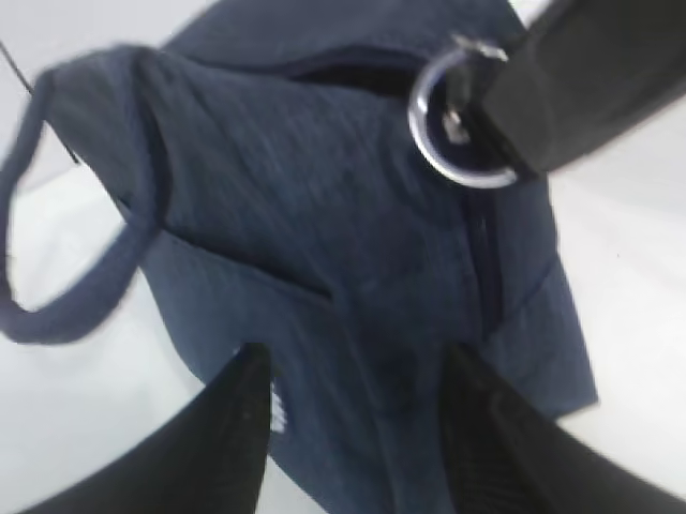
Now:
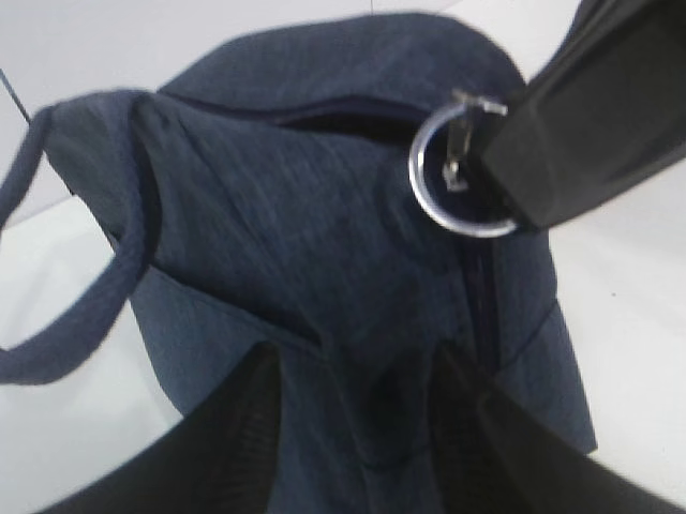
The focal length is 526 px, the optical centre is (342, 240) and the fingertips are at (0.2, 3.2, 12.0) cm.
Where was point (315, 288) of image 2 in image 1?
[324, 242]
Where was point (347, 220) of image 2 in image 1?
[352, 173]
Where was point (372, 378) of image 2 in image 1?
[386, 335]
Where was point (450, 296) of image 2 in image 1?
[455, 252]
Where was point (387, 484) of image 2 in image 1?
[399, 431]
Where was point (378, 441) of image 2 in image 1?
[390, 391]
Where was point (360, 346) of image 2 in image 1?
[371, 297]
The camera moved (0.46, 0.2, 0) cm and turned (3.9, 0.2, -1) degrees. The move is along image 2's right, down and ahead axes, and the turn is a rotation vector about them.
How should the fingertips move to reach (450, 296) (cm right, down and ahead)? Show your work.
Match in image 1: (455, 252)
Lens distortion: small
With the camera's turn undone = (455, 252) rotated by (-3.9, -0.2, 1) degrees = (453, 290)
Shift in y = 290 - 296 = -6 px, too small to triangulate
Depth ~ 13.0 cm
Right of the camera = (x - centre x) * depth / focal length = (450 - 342) * 13.0 / 526 = 2.7 cm
Down from the camera = (y - centre y) * depth / focal length = (296 - 240) * 13.0 / 526 = 1.4 cm
Offset = (right, down, depth) - fingertips = (2.7, 1.4, 13.0) - (0.2, 3.2, 12.0) = (2.5, -1.8, 1.0) cm
Would closing now pinch that exact spot? no
